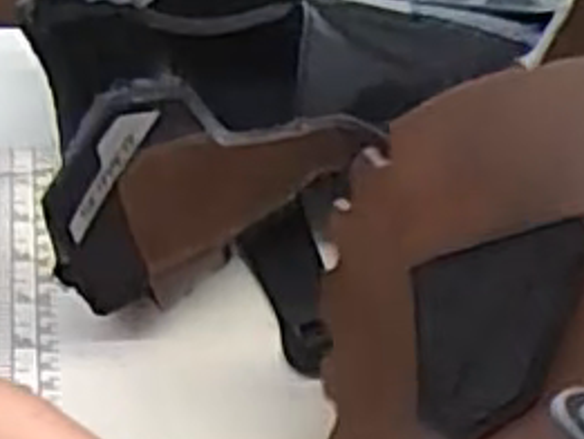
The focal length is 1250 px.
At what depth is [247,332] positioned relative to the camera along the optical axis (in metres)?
0.554

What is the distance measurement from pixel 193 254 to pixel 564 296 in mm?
189

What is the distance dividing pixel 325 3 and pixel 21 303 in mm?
190

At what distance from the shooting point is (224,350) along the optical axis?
1.783 feet

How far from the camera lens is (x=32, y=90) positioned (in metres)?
0.662

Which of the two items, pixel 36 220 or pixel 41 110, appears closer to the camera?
pixel 36 220

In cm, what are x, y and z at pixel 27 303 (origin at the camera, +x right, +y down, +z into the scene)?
(-11.8, 3.8, 55.6)

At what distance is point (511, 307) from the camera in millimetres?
372

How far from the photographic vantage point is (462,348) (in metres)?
0.387

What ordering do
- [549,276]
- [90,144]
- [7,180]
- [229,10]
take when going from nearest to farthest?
[549,276]
[90,144]
[229,10]
[7,180]

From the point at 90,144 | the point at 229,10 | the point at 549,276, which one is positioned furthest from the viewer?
the point at 229,10

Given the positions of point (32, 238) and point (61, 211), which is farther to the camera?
point (32, 238)

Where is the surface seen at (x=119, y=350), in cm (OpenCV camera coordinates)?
(-7.5, 5.7, 53.7)

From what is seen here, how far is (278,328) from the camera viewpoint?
555 mm

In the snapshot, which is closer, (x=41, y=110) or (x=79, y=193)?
(x=79, y=193)

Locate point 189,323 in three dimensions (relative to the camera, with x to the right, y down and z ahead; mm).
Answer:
(-46, 47, 558)

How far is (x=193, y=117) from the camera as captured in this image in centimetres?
48.2

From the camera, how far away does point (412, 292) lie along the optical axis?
0.396 metres

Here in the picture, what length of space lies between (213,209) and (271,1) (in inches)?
4.49

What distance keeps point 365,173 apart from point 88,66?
0.232m

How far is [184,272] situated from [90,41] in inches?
5.28

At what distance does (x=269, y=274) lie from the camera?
1.898ft

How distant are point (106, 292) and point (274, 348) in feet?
0.299
